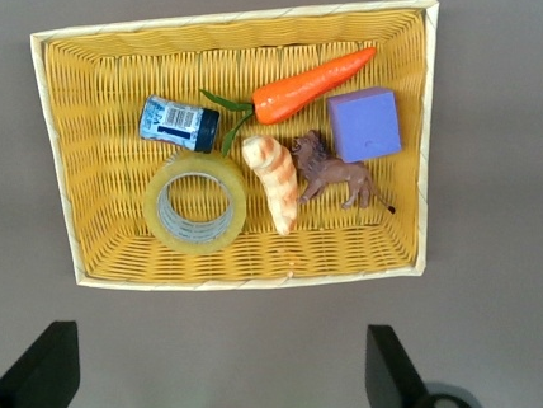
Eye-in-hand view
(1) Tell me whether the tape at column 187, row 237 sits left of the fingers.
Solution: yes
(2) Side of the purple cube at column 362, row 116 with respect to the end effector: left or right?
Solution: It's right for the purple cube at column 362, row 116.
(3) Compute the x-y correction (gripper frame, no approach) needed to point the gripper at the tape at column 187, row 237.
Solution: Move 2.6 inches to the left and 2.8 inches down.
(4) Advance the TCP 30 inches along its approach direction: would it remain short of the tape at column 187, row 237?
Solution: no
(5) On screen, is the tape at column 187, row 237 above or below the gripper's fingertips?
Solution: The tape at column 187, row 237 appears above the gripper's fingertips in the camera image.
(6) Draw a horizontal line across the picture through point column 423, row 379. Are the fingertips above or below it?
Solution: The fingertips appear above point column 423, row 379 in the picture.
